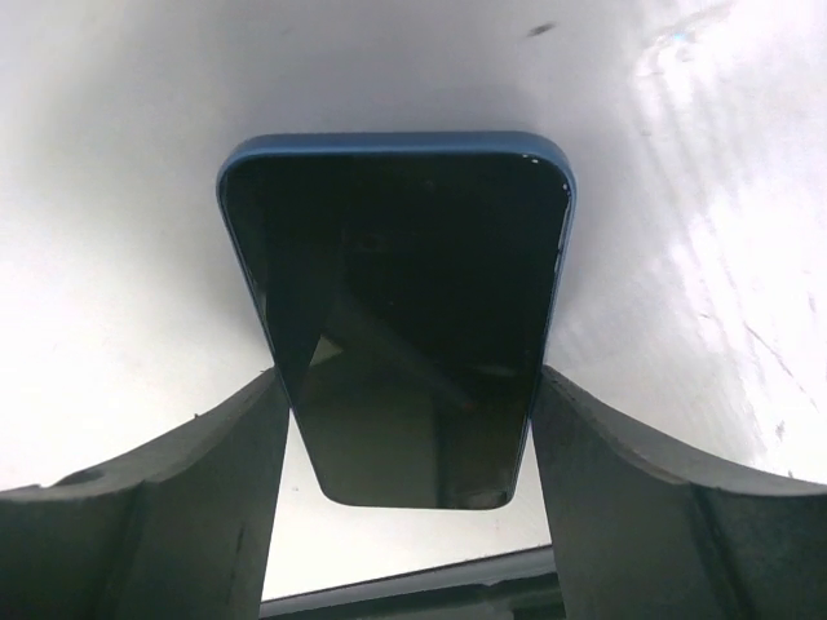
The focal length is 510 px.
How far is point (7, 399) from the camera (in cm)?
19.1
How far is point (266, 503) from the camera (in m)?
0.121
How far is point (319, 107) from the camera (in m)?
0.106
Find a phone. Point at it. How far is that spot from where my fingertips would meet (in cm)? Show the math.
Where the fingertips would meet: at (410, 376), depth ≈ 14.9 cm
Phone: at (401, 255), depth ≈ 10.9 cm
Ahead = object depth − fingertip depth = 10.9 − 14.9 = -4.0 cm
Right of the fingertips ≈ -0.2 cm
Down from the fingertips ≈ -3.1 cm
Straight-line distance = √(ahead² + right² + down²) = √((-4.0)² + (-0.2)² + (-3.1)²) = 5.1 cm
